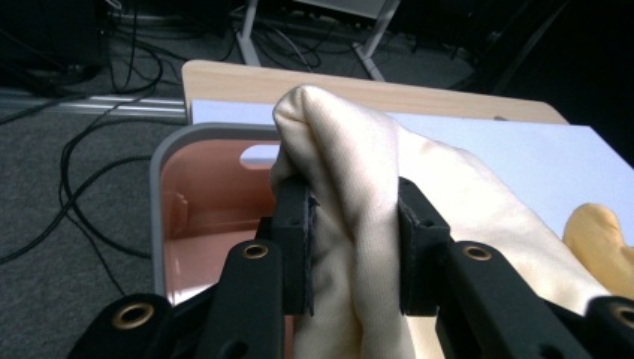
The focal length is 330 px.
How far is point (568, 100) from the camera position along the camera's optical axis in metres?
1.274

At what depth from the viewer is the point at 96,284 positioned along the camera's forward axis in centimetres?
81.3

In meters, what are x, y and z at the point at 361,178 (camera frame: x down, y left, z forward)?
(0.000, -0.012, 0.087)

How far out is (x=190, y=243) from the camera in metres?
0.251

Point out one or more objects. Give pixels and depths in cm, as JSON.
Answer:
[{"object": "pink bin", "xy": [202, 195], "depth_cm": 22.9}, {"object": "cream sweatshirt", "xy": [352, 202], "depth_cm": 8.7}]

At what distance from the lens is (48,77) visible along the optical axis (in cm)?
108.8

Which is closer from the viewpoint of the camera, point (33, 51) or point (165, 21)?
point (33, 51)

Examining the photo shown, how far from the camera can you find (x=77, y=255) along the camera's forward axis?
0.838m

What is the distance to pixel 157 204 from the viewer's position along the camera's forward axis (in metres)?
0.153

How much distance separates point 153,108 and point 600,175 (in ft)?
4.260

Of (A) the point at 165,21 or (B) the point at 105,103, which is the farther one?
(A) the point at 165,21

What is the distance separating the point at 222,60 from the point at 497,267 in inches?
63.84

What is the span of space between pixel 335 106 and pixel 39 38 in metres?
1.343

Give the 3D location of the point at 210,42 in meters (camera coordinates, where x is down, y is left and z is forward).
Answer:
(-0.660, 0.515, 1.555)

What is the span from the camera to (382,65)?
2.067 meters

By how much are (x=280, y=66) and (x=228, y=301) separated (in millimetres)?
1686

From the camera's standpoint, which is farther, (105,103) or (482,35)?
(482,35)

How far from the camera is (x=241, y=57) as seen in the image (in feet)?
5.133
